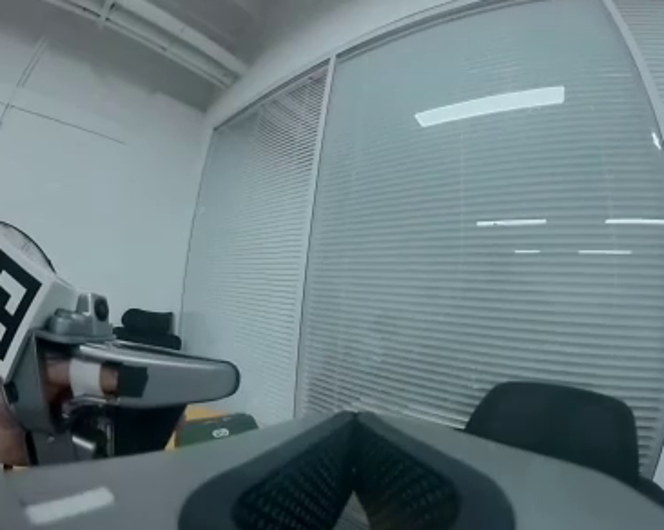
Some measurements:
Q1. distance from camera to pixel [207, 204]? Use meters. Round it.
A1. Roughly 1.63 meters.

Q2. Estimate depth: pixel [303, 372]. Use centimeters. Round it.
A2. Roughly 92 centimeters.

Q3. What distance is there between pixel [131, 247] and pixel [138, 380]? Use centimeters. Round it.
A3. Roughly 189 centimeters.

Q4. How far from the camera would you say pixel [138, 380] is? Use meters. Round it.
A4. Roughly 0.14 meters.

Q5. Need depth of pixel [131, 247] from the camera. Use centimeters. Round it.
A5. Roughly 159 centimeters.

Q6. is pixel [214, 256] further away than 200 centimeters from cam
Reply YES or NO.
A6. NO.

